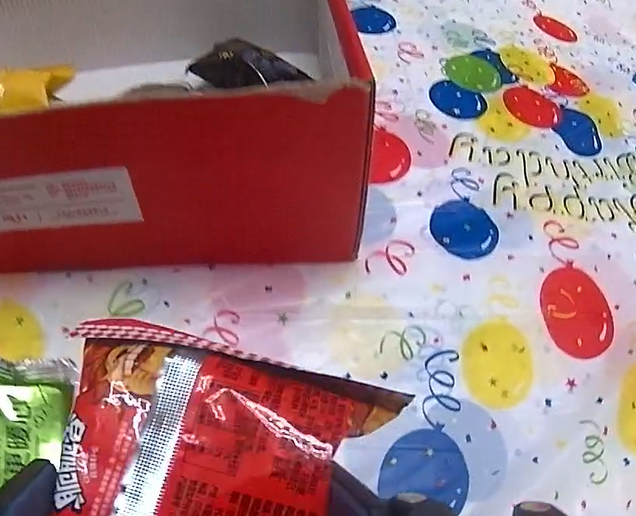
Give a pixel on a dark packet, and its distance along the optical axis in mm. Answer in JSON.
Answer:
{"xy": [246, 63], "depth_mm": 355}

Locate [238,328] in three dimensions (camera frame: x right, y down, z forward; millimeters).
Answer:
(-37, 33, 264)

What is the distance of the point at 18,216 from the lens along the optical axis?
245 millimetres

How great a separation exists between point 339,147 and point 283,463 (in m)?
0.14

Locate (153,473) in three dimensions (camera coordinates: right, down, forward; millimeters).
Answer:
(-37, 50, 122)

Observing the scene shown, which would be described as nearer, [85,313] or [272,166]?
[272,166]

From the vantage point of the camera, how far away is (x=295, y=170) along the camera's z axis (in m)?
0.24

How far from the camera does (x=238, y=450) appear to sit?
127 mm

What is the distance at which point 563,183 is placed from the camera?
339mm

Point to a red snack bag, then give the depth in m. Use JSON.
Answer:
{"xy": [200, 476], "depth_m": 0.123}

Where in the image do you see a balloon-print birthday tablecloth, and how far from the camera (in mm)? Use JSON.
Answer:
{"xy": [547, 291], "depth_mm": 284}

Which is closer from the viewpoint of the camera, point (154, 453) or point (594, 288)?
point (154, 453)

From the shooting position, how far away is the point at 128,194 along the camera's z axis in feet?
0.79

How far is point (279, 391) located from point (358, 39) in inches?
6.23

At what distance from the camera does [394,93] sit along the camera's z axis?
0.39 m

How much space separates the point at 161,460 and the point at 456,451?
0.15 meters

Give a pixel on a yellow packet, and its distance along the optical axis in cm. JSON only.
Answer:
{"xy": [15, 94], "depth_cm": 29.2}

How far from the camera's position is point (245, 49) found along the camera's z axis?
0.36m

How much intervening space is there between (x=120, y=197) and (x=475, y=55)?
31.8cm

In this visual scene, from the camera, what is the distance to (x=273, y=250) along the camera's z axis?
0.28m

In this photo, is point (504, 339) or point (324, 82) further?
point (504, 339)
